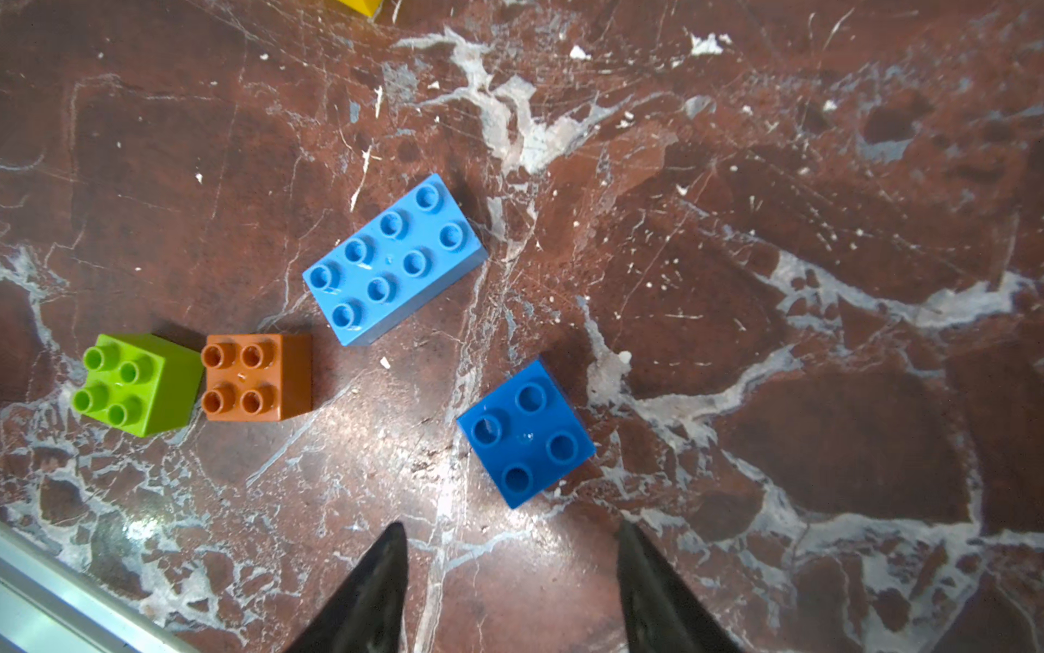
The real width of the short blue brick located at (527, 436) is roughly 32 mm.
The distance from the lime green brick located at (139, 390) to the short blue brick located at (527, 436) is 160 mm.
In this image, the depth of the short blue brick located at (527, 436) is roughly 115 mm.
